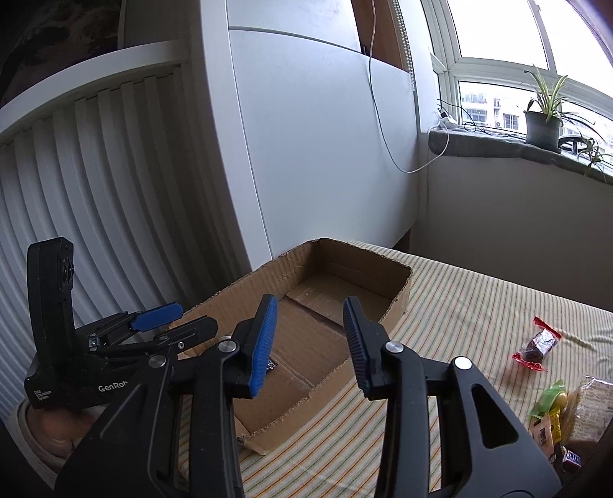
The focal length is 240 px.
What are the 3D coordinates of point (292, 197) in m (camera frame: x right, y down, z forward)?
(-0.022, -0.062, 0.328)

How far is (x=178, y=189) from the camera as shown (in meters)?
0.317

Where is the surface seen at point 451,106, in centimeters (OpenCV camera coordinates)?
(80.1, -75.8, 98.0)

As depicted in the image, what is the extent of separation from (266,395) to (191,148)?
0.318m

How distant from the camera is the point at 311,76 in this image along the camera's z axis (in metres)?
0.291

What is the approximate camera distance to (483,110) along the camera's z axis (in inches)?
35.63

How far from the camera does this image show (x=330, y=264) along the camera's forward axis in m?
0.355

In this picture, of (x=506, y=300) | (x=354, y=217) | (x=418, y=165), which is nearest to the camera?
(x=506, y=300)

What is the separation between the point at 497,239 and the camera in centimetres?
55.9

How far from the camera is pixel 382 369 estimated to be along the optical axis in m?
0.066

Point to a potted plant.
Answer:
[542, 126]

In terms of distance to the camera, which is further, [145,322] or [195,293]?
[195,293]

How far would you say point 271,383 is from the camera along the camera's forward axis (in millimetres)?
209

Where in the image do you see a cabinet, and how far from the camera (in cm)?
[325,153], 35.6 cm

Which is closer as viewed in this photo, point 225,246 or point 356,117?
point 225,246

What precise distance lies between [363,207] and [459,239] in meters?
0.433

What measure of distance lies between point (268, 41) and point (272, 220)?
0.812 ft

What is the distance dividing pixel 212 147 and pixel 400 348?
9.84 inches

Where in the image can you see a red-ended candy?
(536, 344)

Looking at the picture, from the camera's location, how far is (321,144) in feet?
1.130
